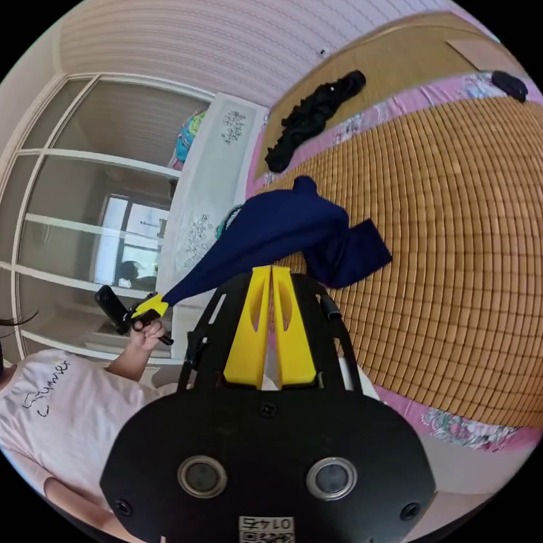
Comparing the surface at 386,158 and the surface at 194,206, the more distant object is the surface at 194,206.
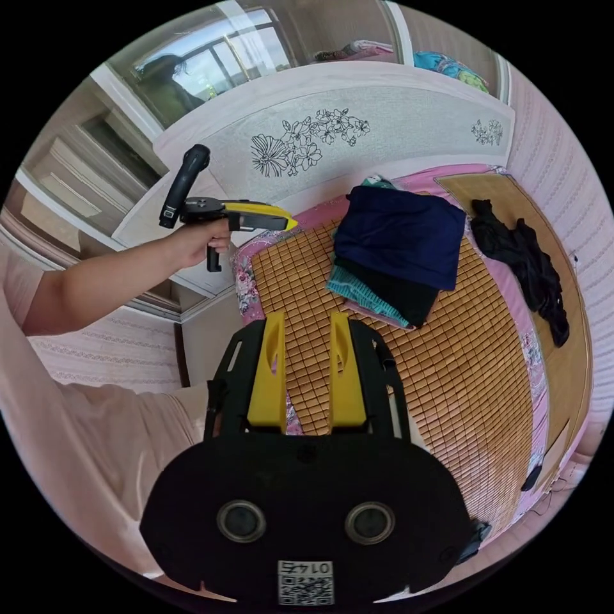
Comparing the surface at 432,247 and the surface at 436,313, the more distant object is the surface at 436,313.
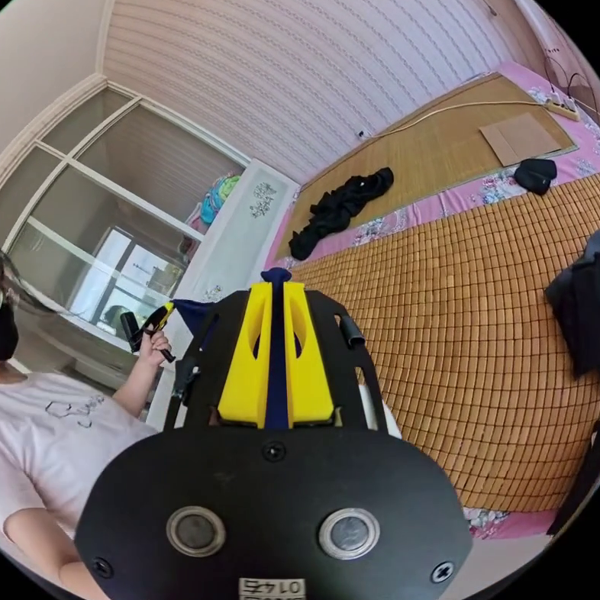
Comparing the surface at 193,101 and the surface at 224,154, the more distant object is the surface at 224,154.
